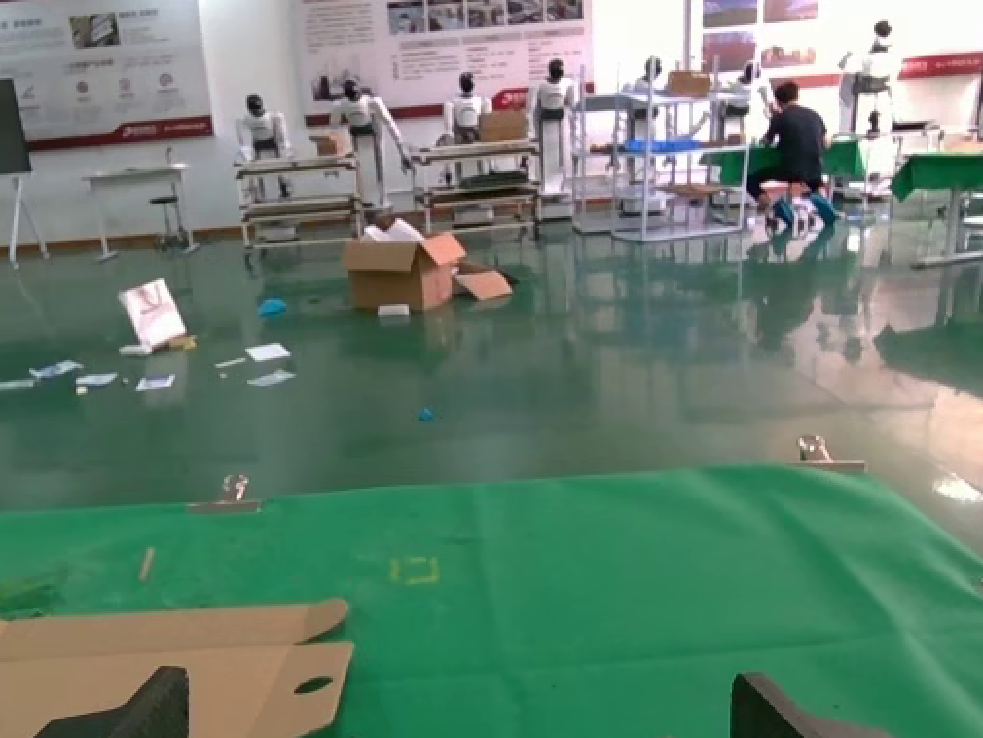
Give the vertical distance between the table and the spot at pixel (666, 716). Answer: 0.0 centimetres
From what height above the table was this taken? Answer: 34.4 centimetres
